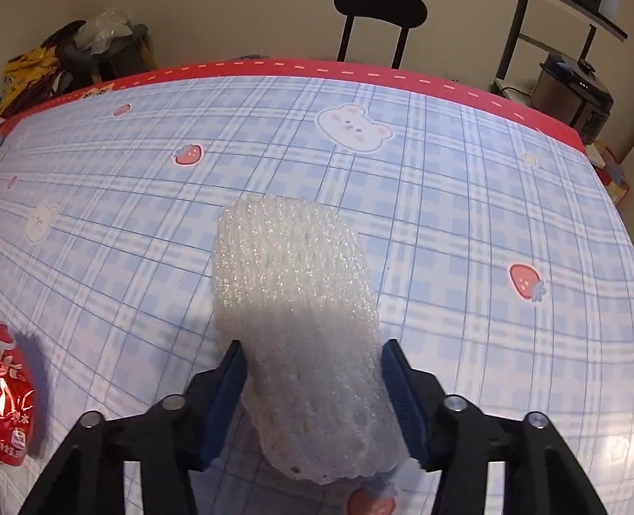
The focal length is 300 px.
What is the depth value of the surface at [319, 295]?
approximately 0.108 m
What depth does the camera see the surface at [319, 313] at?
approximately 0.104 m
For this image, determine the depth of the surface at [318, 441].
approximately 0.087 m
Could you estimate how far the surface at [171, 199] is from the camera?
approximately 0.203 m
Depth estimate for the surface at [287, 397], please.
approximately 0.092 m
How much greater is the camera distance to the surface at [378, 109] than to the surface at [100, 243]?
approximately 0.054 m
